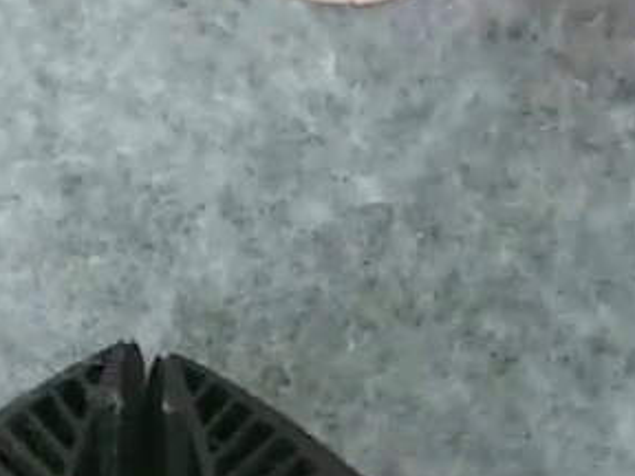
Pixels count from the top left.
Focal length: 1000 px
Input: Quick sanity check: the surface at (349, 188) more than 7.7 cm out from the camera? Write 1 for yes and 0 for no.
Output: 1
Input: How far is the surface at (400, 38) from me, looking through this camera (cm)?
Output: 16.9 cm from the camera.
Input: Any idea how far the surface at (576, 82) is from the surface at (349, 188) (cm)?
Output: Straight line: 4.2 cm.
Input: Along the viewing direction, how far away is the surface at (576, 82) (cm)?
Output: About 17.2 cm from the camera.
